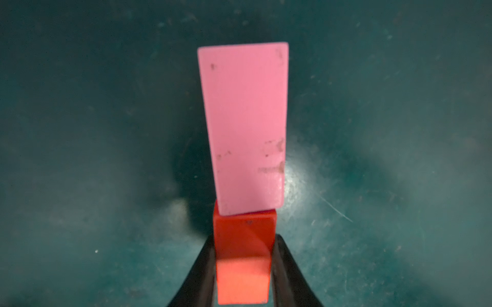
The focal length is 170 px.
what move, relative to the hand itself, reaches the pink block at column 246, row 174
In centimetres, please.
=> 0.1 to the right; 5.1 up; 0.8 back
